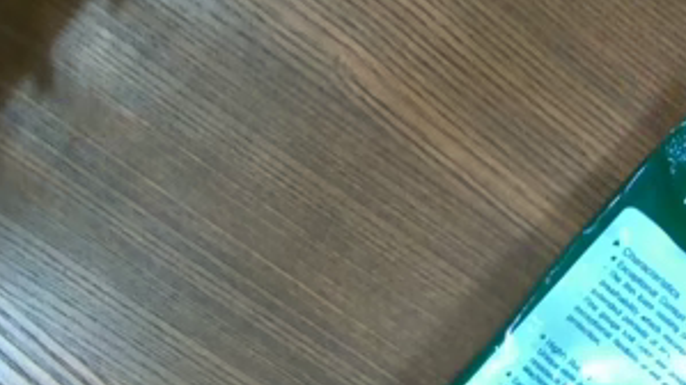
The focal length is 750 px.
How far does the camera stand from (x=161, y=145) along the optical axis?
0.235m

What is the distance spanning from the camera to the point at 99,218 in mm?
237

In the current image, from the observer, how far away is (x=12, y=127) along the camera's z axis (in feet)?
0.770

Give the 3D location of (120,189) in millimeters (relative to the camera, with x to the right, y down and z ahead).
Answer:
(-71, -1, 236)

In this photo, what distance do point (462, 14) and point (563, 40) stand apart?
0.032m

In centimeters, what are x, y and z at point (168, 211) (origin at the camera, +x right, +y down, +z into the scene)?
(-5.6, 0.6, 23.6)

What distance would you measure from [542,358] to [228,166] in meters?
0.113

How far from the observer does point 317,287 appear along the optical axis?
23.8cm

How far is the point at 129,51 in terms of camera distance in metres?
0.232

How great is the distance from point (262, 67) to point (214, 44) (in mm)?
17

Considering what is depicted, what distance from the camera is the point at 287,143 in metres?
0.234

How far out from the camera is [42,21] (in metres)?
0.232

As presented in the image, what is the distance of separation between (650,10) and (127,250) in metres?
0.180

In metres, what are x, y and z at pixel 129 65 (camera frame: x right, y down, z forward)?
(-0.067, -0.040, 0.232)

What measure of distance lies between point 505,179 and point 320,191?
0.191 ft

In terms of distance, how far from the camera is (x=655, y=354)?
223 mm

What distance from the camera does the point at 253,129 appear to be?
234 mm

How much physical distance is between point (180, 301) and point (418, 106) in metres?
0.098
